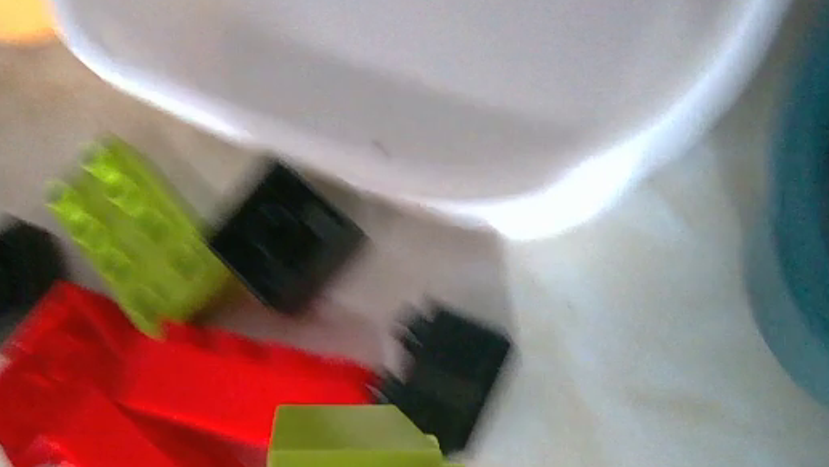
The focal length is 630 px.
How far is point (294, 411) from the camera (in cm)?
8.6
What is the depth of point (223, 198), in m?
0.20
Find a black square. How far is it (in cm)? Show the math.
Pixel: (283, 239)
Edges: (241, 204), (328, 280)
Size in pixels = √((328 - 241)² + (280 - 204)²) = 116 px
Actual size ≈ 3.2 cm
Distance = focal length × actual size / size in pixels = 630 × 3.2 / 116 = 17.4 cm
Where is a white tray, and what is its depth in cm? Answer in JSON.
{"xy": [489, 60], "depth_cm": 18.1}
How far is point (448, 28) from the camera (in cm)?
18.6
